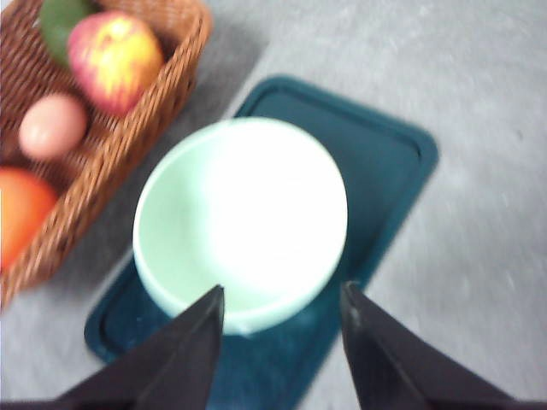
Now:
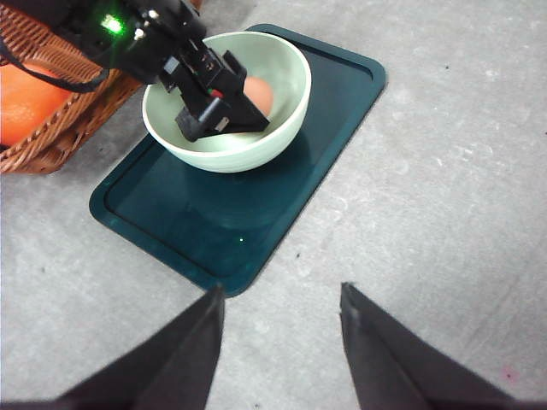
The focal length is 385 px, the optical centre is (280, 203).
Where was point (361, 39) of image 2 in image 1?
[403, 91]
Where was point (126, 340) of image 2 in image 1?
out of view
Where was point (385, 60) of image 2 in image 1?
[435, 122]
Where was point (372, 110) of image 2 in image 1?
[420, 200]
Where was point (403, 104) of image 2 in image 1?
[464, 191]
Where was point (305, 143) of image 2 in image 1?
hidden
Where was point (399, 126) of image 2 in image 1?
[457, 226]
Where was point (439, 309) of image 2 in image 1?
out of view
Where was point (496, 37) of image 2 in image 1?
out of view
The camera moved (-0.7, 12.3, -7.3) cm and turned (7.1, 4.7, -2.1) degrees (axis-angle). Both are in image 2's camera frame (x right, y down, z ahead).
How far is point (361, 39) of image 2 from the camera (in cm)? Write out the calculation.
In image 1: (403, 91)
Lens distortion: small
With the camera's turn undone = (403, 91) rotated by (-7.1, -4.7, 2.1) degrees = (369, 147)
Disparity in y = 147 - 39 = 108 px
Pixels from centre = 147 - 203 = -56 px
Depth = (focal length * move down - pixels from centre * move ahead) / disparity = (385 * 12.3 - (-56) * (-7.3)) / 108 = (4735.5 - 408.8) / 108 = 4326.7 / 108 = 40.1 cm
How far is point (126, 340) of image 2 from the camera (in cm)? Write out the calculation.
In image 1: out of view, so can't triangulate
Depth by eye ≈ 28.1 cm
